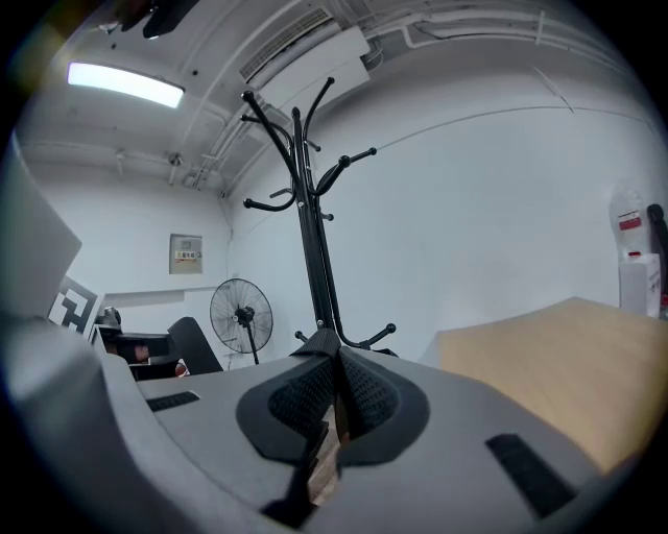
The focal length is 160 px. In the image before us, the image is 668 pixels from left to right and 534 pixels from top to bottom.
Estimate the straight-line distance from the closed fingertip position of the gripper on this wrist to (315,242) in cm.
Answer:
25.0

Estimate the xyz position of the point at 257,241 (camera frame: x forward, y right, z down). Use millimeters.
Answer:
(2027, -1059, -385)

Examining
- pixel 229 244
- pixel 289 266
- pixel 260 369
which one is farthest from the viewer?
pixel 229 244

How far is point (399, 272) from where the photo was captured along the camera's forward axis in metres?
1.07

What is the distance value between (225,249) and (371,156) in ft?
8.57

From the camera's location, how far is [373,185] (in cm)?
116.7

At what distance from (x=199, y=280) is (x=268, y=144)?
2259 millimetres

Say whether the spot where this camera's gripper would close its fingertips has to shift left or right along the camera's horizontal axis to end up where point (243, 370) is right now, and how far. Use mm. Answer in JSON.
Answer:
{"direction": "left", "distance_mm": 40}

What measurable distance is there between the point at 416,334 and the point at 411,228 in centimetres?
73.7

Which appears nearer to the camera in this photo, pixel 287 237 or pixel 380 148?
pixel 380 148

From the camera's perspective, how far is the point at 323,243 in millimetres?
336

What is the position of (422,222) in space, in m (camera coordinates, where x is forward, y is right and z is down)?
(0.984, 0.598, -0.321)

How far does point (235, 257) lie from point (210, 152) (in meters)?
1.66

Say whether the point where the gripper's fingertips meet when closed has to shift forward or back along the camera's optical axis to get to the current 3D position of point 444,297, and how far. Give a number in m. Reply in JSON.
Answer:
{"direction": "forward", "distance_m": 0.800}

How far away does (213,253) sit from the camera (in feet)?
7.41

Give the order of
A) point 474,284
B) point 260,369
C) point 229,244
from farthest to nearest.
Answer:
point 229,244 → point 474,284 → point 260,369

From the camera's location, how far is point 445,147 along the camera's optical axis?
857 mm

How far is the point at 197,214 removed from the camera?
2.12 metres

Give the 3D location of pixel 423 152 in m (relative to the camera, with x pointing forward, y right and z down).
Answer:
(0.948, 0.668, -0.884)

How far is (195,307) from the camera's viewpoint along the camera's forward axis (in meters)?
1.89

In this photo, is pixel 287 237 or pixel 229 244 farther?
pixel 229 244

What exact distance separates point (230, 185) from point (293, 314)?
2541 mm

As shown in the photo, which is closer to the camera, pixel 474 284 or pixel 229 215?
pixel 474 284

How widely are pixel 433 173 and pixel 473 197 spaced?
0.32 m

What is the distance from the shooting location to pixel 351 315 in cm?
126.7

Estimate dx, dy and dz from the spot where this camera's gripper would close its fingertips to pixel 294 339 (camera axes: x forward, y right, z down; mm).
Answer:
(1567, -442, 735)

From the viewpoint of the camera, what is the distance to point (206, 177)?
2.00 metres
